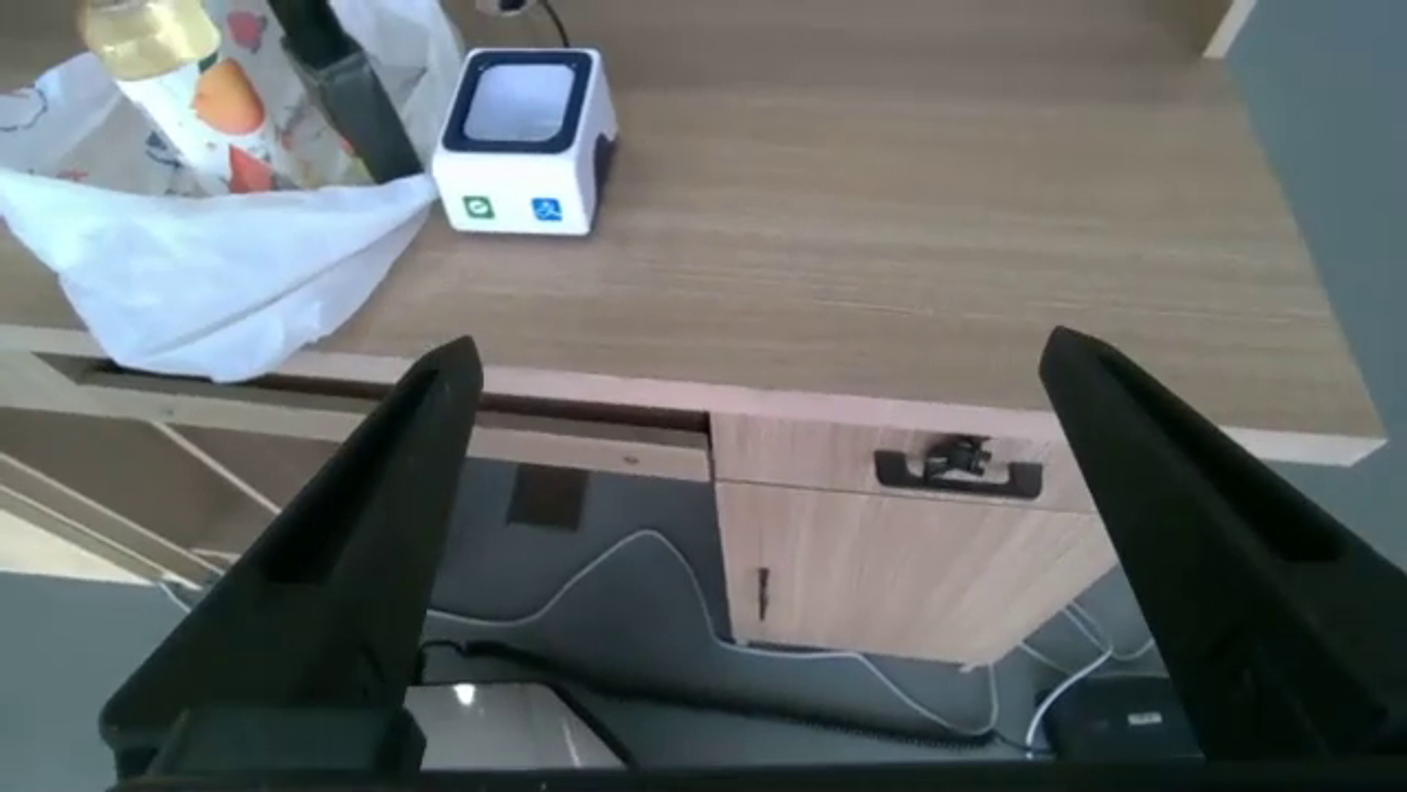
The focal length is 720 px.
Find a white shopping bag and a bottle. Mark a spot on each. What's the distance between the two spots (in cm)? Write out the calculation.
White shopping bag: at (212, 282), depth ≈ 40.3 cm
Bottle: at (154, 36), depth ≈ 37.8 cm
Offset across the image ≈ 12.8 cm
Depth offset = 40.3 - 37.8 = 2.5 cm
Straight-line distance = √(offset across the image² + depth offset²) = √(12.8² + 2.5²) = 13.0 cm
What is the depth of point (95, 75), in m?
0.458
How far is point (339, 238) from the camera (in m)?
0.437
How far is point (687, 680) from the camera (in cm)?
100.3
